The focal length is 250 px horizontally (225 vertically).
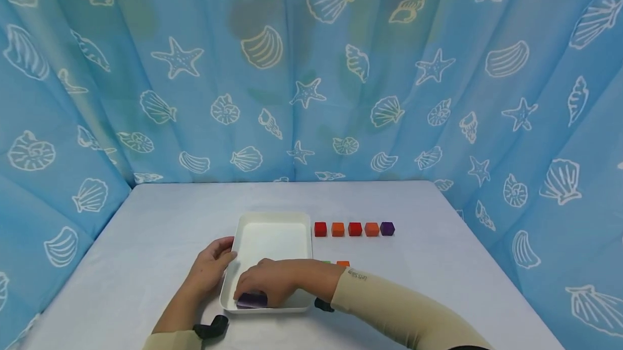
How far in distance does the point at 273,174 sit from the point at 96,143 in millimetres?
461

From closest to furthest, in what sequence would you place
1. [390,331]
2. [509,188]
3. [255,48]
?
[390,331] → [255,48] → [509,188]

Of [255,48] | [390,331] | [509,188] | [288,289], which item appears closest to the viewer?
[390,331]

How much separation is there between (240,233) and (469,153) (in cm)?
75.0

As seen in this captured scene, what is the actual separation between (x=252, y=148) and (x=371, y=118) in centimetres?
35.6

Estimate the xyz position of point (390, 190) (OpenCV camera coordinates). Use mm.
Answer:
(263, 56, 836)

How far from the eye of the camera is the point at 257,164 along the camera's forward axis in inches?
30.70

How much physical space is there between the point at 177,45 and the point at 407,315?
69.3cm

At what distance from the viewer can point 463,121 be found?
2.518 ft

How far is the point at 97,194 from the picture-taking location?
0.617 metres

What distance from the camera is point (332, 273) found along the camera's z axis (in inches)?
16.85

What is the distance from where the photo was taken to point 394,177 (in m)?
0.882

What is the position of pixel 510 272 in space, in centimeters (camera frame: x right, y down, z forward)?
(49.9, 27.0, 62.6)

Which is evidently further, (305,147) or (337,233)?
(305,147)

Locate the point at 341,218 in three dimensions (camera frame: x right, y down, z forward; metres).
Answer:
(0.082, 0.134, 0.692)

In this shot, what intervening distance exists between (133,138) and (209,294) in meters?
0.504

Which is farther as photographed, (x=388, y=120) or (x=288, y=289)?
(x=388, y=120)

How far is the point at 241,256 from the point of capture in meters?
0.600

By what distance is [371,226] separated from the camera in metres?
0.683

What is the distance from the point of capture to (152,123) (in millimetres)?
652

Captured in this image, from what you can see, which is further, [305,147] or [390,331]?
[305,147]

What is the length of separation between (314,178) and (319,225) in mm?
225

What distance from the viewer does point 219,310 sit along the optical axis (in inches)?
19.87
